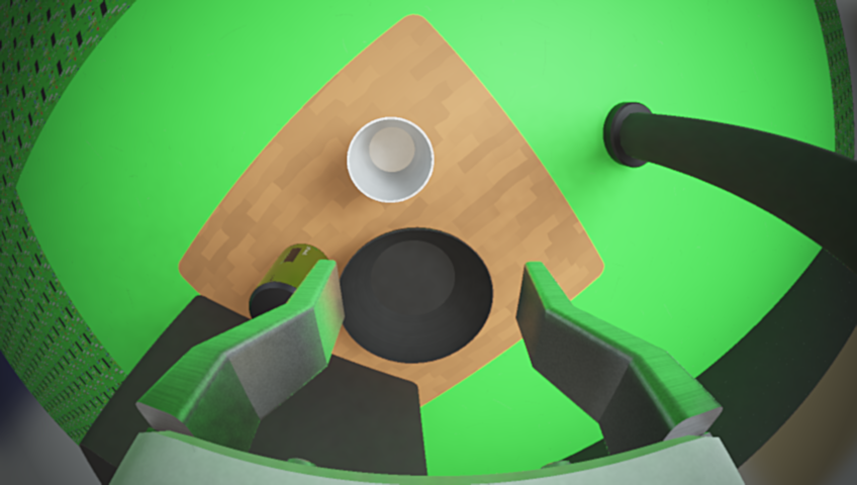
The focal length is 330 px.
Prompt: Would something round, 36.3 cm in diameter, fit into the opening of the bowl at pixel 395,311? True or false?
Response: false

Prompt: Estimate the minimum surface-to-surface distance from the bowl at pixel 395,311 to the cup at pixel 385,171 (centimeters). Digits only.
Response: 4.2

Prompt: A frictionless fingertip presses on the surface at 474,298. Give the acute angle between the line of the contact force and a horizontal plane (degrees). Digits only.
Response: 32

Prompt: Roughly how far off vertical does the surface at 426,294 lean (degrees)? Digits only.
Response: 90

